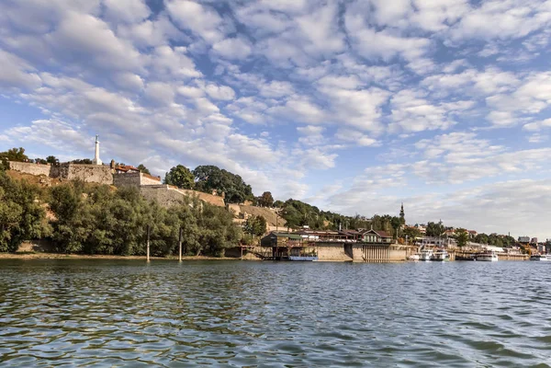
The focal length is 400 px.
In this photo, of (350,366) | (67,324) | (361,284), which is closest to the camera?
(350,366)

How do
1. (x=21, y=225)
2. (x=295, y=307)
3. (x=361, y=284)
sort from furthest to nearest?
1. (x=21, y=225)
2. (x=361, y=284)
3. (x=295, y=307)

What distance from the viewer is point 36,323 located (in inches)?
677

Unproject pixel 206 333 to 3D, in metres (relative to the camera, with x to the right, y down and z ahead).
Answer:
(-2.77, 5.96, 16.14)

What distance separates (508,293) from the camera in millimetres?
36062

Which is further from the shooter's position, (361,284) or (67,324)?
(361,284)

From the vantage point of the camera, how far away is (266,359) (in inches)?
490

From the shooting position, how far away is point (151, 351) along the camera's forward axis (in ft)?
42.6

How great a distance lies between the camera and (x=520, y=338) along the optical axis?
16.5m

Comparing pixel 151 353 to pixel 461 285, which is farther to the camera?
pixel 461 285

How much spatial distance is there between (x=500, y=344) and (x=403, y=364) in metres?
5.46

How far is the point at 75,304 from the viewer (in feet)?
74.8

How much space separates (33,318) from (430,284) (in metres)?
38.0

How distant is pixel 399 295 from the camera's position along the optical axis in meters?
31.3

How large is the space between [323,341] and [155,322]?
7.77 meters

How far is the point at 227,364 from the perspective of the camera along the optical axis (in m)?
11.8

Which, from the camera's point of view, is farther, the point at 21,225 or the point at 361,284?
the point at 21,225

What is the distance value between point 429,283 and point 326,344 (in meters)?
34.6

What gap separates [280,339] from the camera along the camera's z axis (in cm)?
1522

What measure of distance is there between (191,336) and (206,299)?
11.3m

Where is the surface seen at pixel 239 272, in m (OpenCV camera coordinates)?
(-4.95, 12.08, 55.12)

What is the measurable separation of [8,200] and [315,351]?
77.6 meters

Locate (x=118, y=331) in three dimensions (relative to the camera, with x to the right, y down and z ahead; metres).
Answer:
(-6.18, 5.79, 15.88)
